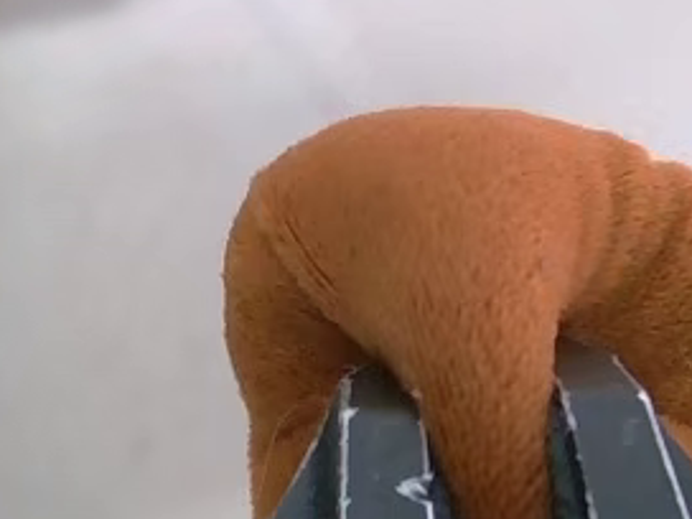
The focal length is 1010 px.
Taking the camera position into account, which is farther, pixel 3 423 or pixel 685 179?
pixel 3 423

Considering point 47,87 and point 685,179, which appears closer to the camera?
point 685,179

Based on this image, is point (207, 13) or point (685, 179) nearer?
point (685, 179)

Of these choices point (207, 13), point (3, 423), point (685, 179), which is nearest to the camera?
point (685, 179)

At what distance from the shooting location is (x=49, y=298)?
0.648 ft

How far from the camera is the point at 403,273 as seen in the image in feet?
0.283

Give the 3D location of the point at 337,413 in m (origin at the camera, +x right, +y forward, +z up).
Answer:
(-0.001, 0.079, -0.012)

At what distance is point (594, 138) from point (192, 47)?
15.7cm

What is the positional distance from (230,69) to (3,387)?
10.1 centimetres

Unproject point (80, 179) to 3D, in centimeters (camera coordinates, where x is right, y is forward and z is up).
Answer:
(-5.7, 21.5, 1.7)

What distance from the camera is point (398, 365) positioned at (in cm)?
8.4

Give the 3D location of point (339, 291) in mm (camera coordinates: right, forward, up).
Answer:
(-1, 94, -3)

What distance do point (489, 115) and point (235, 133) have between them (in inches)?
5.54

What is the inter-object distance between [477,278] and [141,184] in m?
0.149

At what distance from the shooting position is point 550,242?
9.1 centimetres

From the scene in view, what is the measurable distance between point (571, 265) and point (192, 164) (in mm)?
148

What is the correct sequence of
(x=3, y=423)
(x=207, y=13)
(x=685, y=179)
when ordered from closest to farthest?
(x=685, y=179), (x=3, y=423), (x=207, y=13)

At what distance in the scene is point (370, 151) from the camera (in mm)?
99

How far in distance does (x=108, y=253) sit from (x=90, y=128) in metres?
0.032

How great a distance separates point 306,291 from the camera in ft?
0.323

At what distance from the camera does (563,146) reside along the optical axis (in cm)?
10.3

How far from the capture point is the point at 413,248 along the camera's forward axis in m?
0.087

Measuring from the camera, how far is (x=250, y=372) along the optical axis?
113mm
